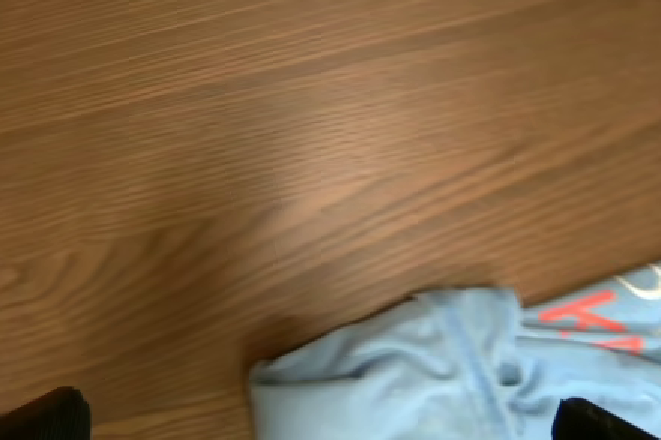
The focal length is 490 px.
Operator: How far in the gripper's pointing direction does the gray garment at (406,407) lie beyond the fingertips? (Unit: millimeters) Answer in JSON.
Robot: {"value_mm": 168}
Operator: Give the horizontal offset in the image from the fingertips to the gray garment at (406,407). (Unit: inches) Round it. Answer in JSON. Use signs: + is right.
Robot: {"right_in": 2}
